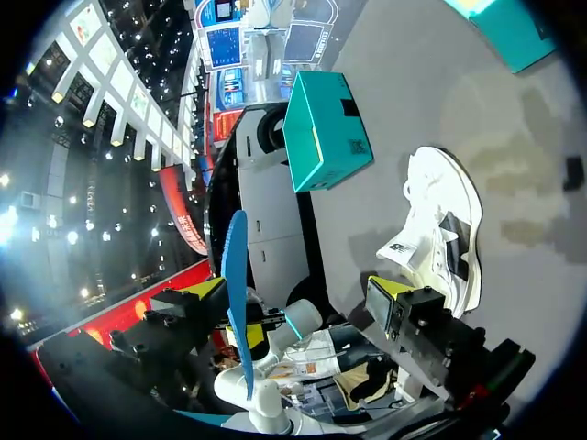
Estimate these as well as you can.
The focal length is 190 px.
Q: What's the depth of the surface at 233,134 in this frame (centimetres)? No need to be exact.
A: 268 cm
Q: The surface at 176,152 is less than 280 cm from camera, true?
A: no
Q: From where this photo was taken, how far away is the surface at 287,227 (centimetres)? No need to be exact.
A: 271 cm
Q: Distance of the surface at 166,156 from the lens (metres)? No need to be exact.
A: 5.21 m
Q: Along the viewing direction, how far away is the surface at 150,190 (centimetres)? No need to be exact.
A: 465 cm
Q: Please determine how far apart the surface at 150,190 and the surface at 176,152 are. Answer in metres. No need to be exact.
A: 1.59 m
